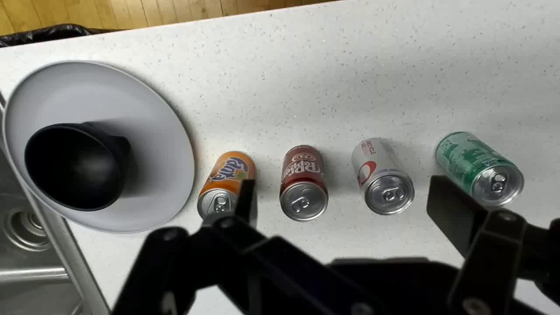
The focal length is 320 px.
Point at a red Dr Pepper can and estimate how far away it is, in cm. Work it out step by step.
Location: (304, 196)
Edges: (280, 186), (323, 180)
Apparent size = sqrt((323 - 280)^2 + (186 - 180)^2) = 43 px
True size ≈ 4.9 cm
Depth = focal length * true size / apparent size = 320 * 4.9 / 43 = 36.5 cm
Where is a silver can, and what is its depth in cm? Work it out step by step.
Location: (383, 180)
Edges: (359, 187), (401, 166)
Apparent size = sqrt((401 - 359)^2 + (187 - 166)^2) = 47 px
True size ≈ 5.1 cm
Depth = focal length * true size / apparent size = 320 * 5.1 / 47 = 34.7 cm
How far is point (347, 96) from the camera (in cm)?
41.5
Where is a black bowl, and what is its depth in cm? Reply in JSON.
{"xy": [76, 156], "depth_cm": 43.4}
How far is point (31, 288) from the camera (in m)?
0.712
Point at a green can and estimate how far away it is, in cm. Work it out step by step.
Location: (481, 171)
Edges: (442, 138), (513, 198)
Apparent size = sqrt((513 - 442)^2 + (198 - 138)^2) = 93 px
True size ≈ 10.7 cm
Depth = focal length * true size / apparent size = 320 * 10.7 / 93 = 36.8 cm
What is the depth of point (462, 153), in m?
0.377
